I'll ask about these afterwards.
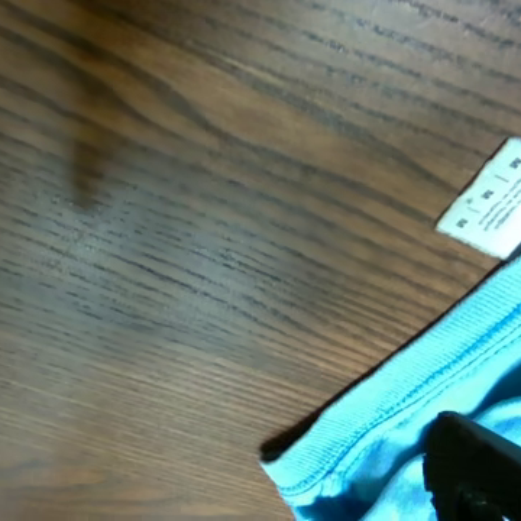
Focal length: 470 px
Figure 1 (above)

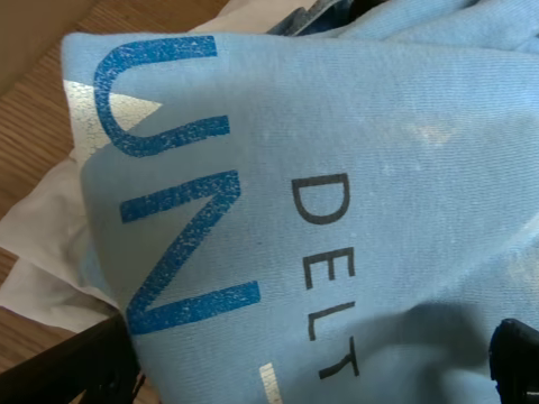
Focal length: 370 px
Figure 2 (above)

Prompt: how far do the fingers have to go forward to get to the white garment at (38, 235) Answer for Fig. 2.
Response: I'd say 101 millimetres.

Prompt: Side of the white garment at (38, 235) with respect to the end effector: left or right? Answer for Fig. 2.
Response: I'd say left.

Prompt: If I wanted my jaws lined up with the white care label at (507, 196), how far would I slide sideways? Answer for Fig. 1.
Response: It's 73 millimetres to the right.

